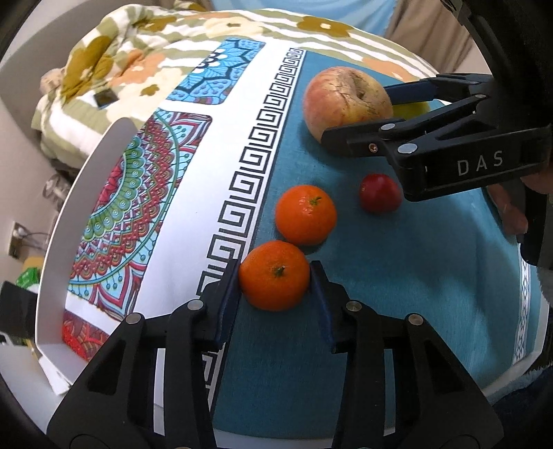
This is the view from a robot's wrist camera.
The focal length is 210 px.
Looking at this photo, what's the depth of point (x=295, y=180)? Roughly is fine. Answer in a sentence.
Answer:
The distance from the camera to point (x=295, y=180) is 15 centimetres.
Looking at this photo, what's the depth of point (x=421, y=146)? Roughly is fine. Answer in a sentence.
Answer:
The distance from the camera to point (x=421, y=146) is 6 centimetres.
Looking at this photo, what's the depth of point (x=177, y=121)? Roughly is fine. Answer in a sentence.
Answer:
The distance from the camera to point (x=177, y=121) is 17 centimetres.
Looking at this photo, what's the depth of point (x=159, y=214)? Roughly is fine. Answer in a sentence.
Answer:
The distance from the camera to point (x=159, y=214) is 13 centimetres.
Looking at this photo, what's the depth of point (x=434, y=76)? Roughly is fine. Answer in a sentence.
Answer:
The distance from the camera to point (x=434, y=76) is 69 centimetres.
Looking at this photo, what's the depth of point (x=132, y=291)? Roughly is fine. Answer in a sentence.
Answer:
The distance from the camera to point (x=132, y=291) is 11 centimetres.
